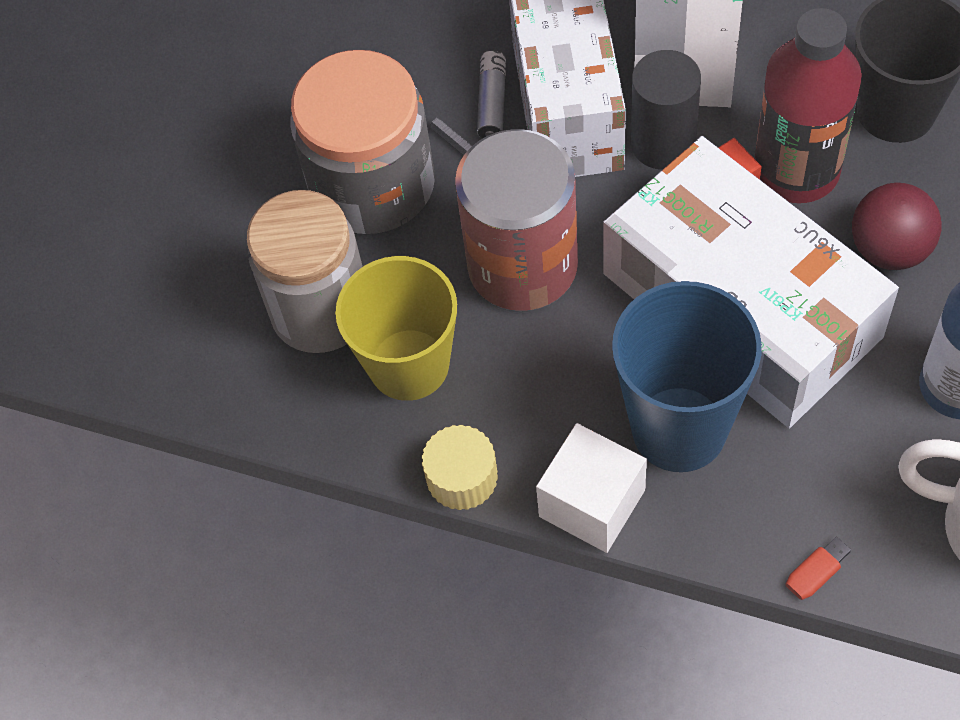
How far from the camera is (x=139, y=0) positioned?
1.26 meters

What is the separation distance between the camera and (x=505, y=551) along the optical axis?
188.3cm

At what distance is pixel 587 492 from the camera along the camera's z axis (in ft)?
3.27

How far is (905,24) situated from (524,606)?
908mm

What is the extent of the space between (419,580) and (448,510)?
83.9 centimetres

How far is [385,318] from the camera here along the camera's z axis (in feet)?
3.58

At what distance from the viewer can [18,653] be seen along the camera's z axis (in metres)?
1.87

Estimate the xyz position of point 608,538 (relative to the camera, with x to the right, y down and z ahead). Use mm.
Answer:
(78, 108, 1012)

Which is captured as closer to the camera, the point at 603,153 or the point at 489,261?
the point at 489,261

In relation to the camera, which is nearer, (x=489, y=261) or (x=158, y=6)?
(x=489, y=261)

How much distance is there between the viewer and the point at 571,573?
186.5cm

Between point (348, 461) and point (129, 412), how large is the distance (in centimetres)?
15.1

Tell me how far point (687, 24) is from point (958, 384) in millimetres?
294

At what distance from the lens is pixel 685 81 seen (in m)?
1.10

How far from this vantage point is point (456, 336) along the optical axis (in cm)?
110.7

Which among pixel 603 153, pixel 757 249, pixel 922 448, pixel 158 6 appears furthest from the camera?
pixel 158 6

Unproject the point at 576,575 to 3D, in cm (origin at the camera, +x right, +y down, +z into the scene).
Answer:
(10.7, 24.0, 186.4)
